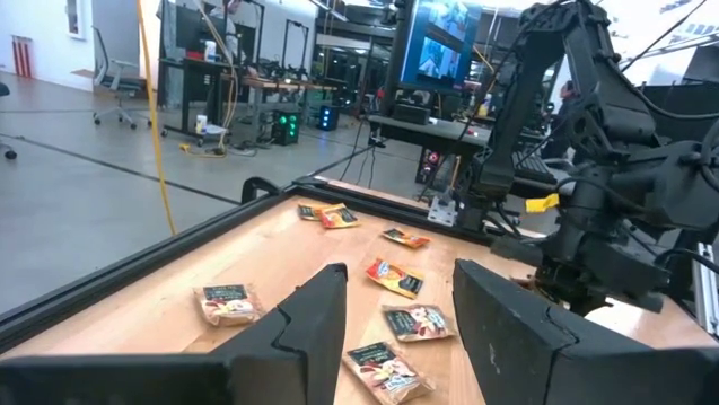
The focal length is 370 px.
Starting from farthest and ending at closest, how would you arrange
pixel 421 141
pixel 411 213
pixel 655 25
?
pixel 655 25, pixel 421 141, pixel 411 213

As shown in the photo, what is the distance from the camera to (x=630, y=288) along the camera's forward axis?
0.34 m

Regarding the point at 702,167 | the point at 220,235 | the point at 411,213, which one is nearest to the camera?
the point at 702,167

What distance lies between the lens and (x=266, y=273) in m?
0.47

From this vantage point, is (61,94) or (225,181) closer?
(225,181)

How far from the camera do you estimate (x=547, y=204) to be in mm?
427

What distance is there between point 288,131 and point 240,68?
1087mm

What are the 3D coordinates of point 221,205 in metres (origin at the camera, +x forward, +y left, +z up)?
(2.779, 1.045, -0.026)

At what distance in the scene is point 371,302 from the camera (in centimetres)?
44.6

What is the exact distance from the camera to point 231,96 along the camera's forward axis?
14.930 feet

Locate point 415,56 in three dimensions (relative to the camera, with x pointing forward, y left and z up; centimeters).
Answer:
(121.9, -18.8, 48.5)

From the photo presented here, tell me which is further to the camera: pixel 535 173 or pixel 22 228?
pixel 22 228

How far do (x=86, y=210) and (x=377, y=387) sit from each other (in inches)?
105.64

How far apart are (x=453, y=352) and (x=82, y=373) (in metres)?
0.40

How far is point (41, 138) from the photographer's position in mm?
3500

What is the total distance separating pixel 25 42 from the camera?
17.032 feet

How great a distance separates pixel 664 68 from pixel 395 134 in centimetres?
397.9

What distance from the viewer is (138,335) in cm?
32.7

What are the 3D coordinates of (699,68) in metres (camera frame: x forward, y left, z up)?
(3.379, -3.183, 1.259)

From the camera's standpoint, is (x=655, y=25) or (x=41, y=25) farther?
(x=41, y=25)

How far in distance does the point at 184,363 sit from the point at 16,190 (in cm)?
327.3

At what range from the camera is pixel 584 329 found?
0.06 metres

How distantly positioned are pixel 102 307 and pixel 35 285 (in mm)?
1711
